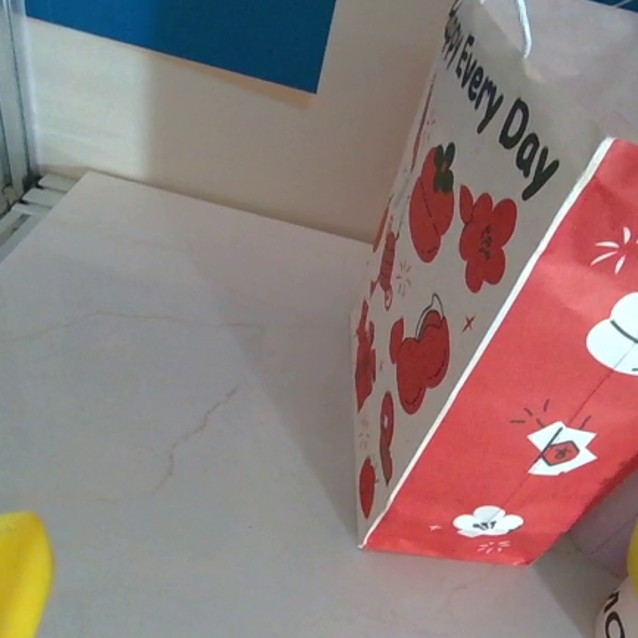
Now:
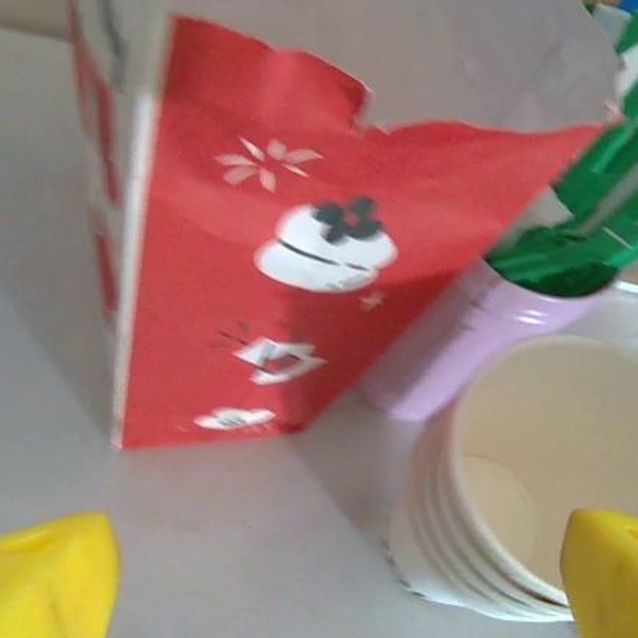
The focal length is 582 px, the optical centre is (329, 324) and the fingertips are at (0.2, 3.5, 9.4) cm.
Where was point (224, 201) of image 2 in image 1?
[583, 279]
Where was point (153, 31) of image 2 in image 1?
[599, 147]
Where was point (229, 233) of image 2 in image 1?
[575, 309]
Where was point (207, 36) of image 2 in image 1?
[630, 152]
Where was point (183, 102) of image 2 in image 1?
[595, 196]
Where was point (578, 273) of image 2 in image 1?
out of view
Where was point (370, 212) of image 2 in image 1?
out of view
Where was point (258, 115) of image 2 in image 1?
out of view
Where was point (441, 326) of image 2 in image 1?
out of view
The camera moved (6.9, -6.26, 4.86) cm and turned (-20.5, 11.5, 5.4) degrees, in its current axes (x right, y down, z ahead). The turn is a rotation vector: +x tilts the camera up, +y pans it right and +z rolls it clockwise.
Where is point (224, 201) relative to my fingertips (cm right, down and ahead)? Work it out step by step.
Same point in image 1: (583, 279)
Lens distortion: small
Corrected for the turn = (583, 279) rotated by (20.5, -11.5, -5.4) degrees = (455, 44)
Disparity in x = 455 − 224 = 231 px
Pixels from centre = 455 − 329 = 126 px
Depth = (focal length × move right − pixels from centre × move ahead) / disparity = (582 × 6.9 − 126 × 4.86) / 231 = (4015.8 − 612.36) / 231 = 3403.44 / 231 = 14.7 cm
Right of the camera = (x − centre x) × depth / focal length = (224 − 329) × 14.7 / 582 = -2.7 cm
Down from the camera = (y − centre y) × depth / focal length = (201 − 324) × 14.7 / 582 = -3.1 cm
Offset = (right, down, depth) − fingertips = (-2.7, -3.1, 14.7) − (0.2, 3.5, 9.4) = (-2.9, -6.6, 5.3) cm
If I closed now, would that point be between the fingertips? no
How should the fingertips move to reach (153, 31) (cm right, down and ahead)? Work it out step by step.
Same point in image 1: (599, 147)
Lens distortion: small
Corrected for the turn = (599, 147) rotated by (20.5, -11.5, -5.4) degrees = (475, -120)
Disparity in x = 475 − 153 = 322 px
Pixels from centre = 475 − 329 = 146 px
Depth = (focal length × move right − pixels from centre × move ahead) / disparity = (582 × 6.9 − 146 × 4.86) / 322 = (4015.8 − 709.56) / 322 = 3306.24 / 322 = 10.3 cm
Right of the camera = (x − centre x) × depth / focal length = (153 − 329) × 10.3 / 582 = -3.1 cm
Down from the camera = (y − centre y) × depth / focal length = (31 − 324) × 10.3 / 582 = -5.2 cm
Offset = (right, down, depth) − fingertips = (-3.1, -5.2, 10.3) − (0.2, 3.5, 9.4) = (-3.3, -8.7, 0.9) cm
If I closed now, would that point be between the fingertips? no
